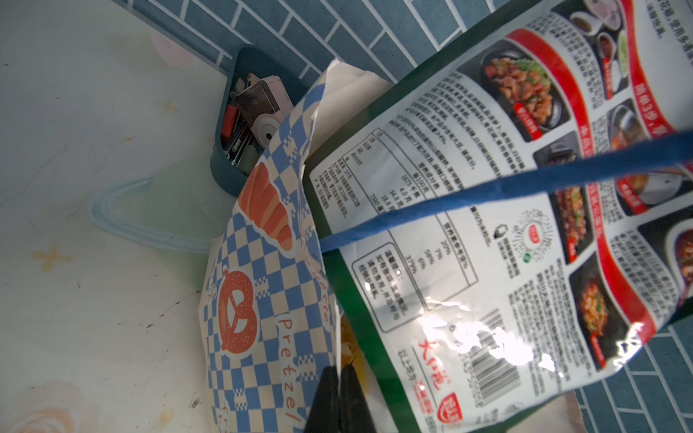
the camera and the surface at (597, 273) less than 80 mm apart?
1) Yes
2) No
2) No
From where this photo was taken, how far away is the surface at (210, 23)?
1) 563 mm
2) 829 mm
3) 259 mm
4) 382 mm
4) 382 mm
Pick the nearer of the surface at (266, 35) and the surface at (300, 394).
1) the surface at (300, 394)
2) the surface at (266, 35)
1) the surface at (300, 394)
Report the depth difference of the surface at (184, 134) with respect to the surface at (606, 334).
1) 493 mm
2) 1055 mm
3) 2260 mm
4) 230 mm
4) 230 mm
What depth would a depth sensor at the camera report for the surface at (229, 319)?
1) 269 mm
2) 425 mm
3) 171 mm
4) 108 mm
3) 171 mm
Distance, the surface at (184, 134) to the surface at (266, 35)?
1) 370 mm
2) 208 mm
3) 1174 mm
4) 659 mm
2) 208 mm
